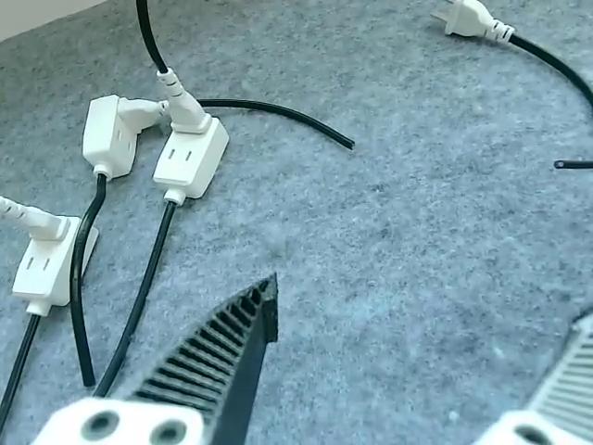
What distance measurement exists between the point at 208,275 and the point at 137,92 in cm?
16.1

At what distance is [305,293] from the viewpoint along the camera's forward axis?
0.205m

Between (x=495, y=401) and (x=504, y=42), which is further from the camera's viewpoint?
(x=504, y=42)

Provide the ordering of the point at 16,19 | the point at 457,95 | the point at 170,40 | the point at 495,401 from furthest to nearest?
the point at 16,19 → the point at 170,40 → the point at 457,95 → the point at 495,401

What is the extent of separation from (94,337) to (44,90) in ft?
0.698

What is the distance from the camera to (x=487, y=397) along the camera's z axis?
0.167 meters

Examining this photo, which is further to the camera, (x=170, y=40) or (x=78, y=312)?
(x=170, y=40)

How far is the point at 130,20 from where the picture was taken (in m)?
0.341

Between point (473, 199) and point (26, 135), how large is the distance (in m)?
0.304

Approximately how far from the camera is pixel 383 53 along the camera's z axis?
0.882 ft

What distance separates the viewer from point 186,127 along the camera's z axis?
243mm

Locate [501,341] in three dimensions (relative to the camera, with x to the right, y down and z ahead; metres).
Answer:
(0.086, 0.049, 0.175)

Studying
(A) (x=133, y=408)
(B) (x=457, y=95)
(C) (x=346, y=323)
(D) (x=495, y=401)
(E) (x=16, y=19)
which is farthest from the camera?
(E) (x=16, y=19)

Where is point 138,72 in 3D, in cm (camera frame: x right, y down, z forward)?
(-11.6, -11.2, 31.1)

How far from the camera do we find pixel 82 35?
0.345 metres

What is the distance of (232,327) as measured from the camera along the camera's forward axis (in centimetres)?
10.4

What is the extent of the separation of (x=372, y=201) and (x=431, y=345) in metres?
0.077

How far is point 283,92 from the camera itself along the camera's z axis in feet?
0.892

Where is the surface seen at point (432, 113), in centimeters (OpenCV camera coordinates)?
(7.8, -6.3, 23.9)

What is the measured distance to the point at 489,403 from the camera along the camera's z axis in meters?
0.166

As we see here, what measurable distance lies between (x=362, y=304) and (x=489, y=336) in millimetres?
55

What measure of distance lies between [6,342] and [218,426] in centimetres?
20.8

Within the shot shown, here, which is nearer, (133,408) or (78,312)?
(133,408)
